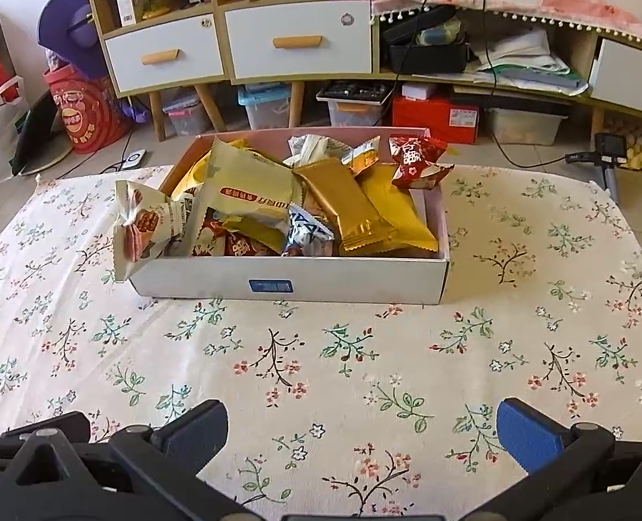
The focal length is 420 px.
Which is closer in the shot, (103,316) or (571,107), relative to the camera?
(103,316)

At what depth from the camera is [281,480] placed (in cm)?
21.7

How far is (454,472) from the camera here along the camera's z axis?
210mm

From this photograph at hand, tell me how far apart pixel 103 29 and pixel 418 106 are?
3.051 feet

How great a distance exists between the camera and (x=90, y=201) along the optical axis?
1.524ft

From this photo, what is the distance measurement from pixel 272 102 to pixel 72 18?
2.400 ft

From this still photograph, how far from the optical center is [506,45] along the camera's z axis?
87.7 centimetres

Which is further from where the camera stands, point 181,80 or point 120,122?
point 120,122

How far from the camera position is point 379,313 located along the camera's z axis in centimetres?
29.8

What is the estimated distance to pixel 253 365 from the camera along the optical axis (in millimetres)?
276

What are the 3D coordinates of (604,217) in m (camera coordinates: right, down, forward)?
(0.289, -0.052, 0.357)

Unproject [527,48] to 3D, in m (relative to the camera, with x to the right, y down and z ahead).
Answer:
(0.498, -0.552, 0.859)

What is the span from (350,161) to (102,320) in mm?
255

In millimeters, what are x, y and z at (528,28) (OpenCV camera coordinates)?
(516, -628, 870)

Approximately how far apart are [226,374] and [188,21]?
39.53 inches

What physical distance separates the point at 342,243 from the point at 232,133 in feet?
0.72

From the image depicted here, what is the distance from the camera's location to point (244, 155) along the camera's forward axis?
30.6 cm

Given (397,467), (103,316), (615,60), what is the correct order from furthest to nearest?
(615,60) → (103,316) → (397,467)

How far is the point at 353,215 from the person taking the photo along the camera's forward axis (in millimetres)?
293

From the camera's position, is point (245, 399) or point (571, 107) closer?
point (245, 399)

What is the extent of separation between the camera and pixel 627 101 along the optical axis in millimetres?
801

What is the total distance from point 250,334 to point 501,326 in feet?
0.60

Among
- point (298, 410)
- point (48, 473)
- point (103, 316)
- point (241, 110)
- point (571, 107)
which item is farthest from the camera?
point (241, 110)
